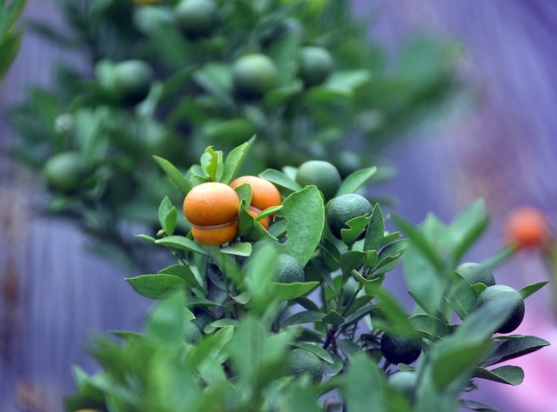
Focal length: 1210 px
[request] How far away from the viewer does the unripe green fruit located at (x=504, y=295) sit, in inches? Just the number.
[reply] 30.3
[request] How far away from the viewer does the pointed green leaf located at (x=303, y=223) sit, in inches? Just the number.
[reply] 31.5
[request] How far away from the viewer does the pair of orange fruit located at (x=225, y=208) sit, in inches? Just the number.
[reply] 30.5
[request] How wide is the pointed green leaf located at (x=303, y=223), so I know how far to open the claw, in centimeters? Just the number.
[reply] 3.1
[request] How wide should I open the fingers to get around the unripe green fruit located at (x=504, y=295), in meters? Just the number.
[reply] 0.032
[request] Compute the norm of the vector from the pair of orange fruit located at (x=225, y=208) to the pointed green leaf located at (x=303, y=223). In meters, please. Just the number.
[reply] 0.057
